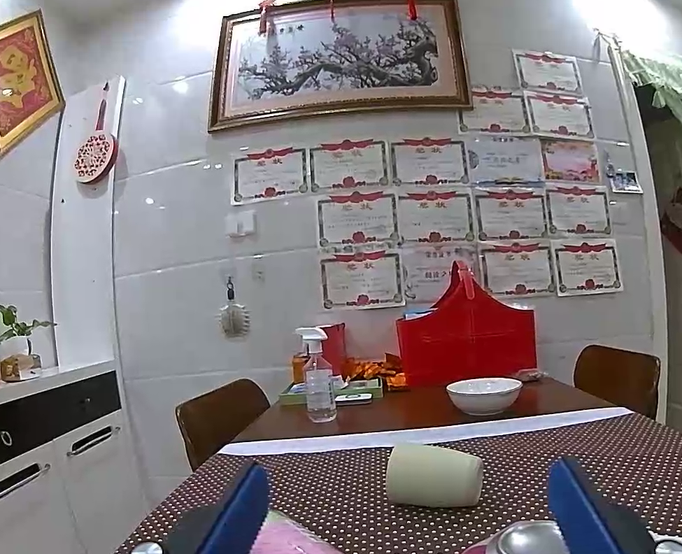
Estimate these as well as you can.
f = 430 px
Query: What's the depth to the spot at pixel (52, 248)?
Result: 5.1 ft
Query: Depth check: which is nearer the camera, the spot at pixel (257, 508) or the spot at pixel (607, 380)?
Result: the spot at pixel (257, 508)
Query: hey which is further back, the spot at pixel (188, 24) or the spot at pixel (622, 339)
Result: the spot at pixel (188, 24)
